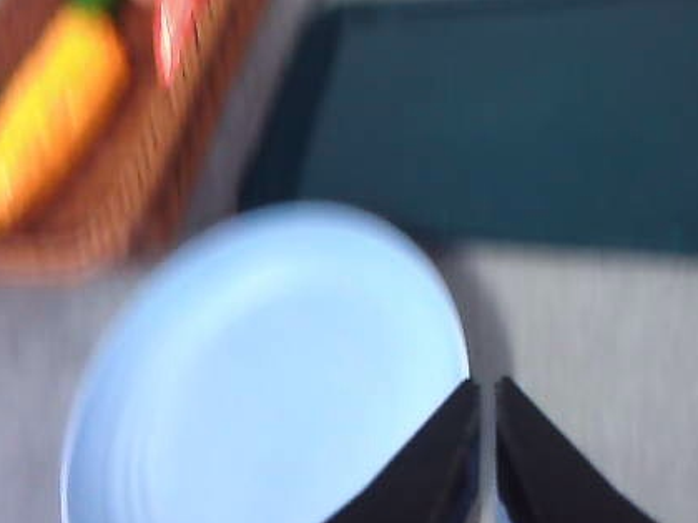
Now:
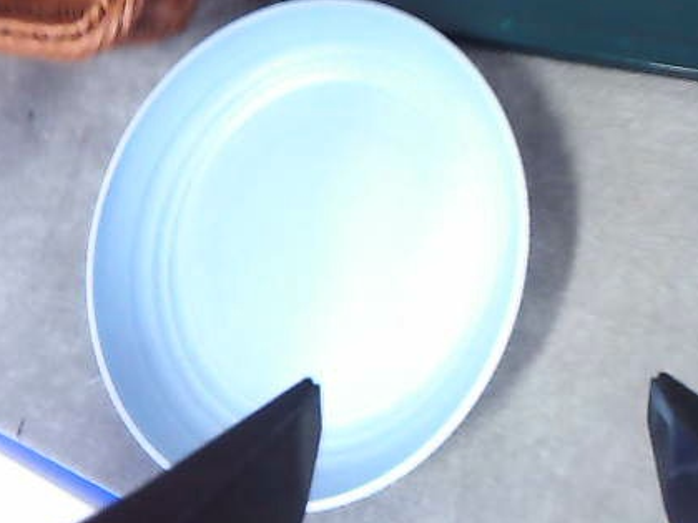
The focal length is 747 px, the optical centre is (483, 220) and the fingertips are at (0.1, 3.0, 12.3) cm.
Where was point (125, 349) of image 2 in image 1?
out of view
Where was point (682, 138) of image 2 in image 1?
[593, 302]
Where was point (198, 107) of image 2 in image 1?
[175, 310]
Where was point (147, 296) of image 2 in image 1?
[117, 483]
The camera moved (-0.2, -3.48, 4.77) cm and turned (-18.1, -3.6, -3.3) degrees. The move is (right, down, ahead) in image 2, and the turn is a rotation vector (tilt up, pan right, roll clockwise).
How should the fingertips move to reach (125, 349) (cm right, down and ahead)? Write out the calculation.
In image 1: out of view, so can't triangulate
Depth by eye ≈ 32.7 cm
Right of the camera ≈ -15.5 cm
Down from the camera ≈ 5.6 cm
From the fingertips = (right, down, depth) − fingertips = (-15.5, 5.6, 32.7) − (0.1, 3.0, 12.3) = (-15.6, 2.6, 20.4) cm
Would the fingertips close on that exact spot? no
